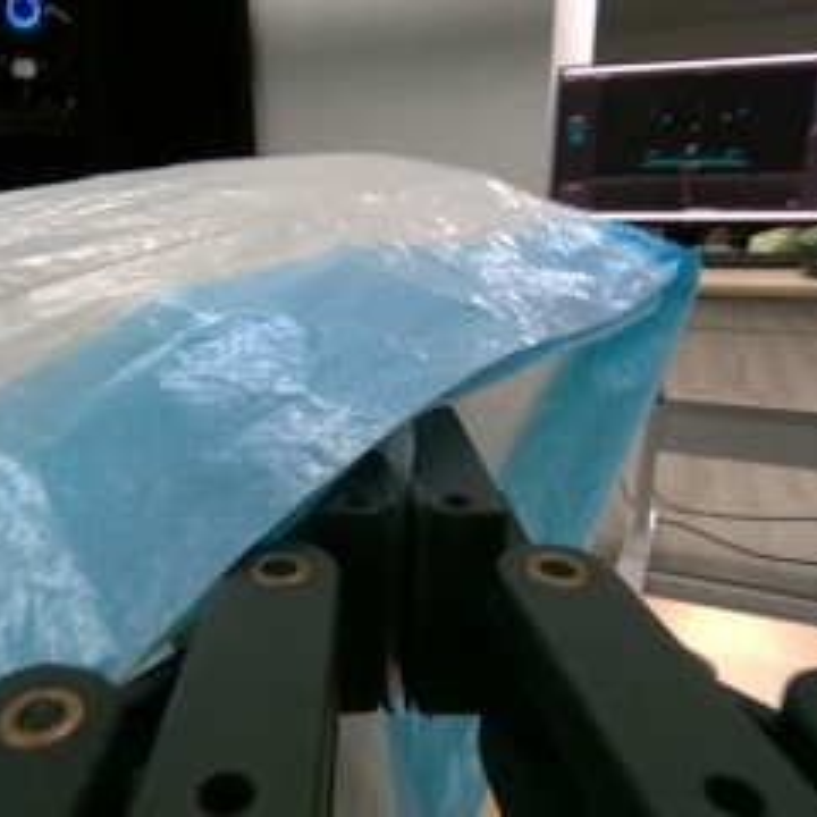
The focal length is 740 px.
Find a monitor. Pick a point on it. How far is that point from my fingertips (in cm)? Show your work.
Where the fingertips would meet: pixel (366, 450), depth: about 11.2 cm
Monitor: pixel (709, 141), depth: about 161.2 cm
Ahead = object depth - fingertip depth = 161.2 - 11.2 = 150.0 cm
Right of the fingertips: about 87.2 cm
Down from the fingertips: about -59.0 cm
Distance = sqrt(ahead^2 + right^2 + down^2) = sqrt(150.0^2 + 87.2^2 + (-59.0)^2) = 183.3 cm
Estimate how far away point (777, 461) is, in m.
1.741
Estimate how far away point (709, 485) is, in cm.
223.4
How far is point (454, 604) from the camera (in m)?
0.079
